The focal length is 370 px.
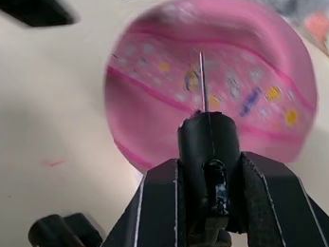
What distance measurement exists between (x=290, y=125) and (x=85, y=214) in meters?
0.176

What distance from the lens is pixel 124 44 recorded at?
320 millimetres

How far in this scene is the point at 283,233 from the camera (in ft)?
0.206

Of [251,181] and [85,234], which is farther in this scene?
[85,234]

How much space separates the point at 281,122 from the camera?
24.7cm

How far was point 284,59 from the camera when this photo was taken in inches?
10.25

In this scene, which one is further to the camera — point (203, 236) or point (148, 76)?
point (148, 76)

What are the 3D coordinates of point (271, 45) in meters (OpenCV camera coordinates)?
(0.076, -0.055, 0.266)

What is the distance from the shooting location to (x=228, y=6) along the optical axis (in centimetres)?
27.8

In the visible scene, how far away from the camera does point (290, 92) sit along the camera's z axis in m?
0.251

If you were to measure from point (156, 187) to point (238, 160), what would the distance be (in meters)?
0.026

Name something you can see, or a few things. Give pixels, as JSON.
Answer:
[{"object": "needle", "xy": [203, 84]}]

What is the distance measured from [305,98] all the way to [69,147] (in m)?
0.229

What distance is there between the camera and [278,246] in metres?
0.063

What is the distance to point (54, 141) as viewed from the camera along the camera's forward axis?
37.8 centimetres

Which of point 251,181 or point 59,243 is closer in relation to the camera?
point 251,181

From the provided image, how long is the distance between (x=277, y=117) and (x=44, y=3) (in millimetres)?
156

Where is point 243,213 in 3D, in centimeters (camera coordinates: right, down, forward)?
(1.9, 2.1, 8.6)
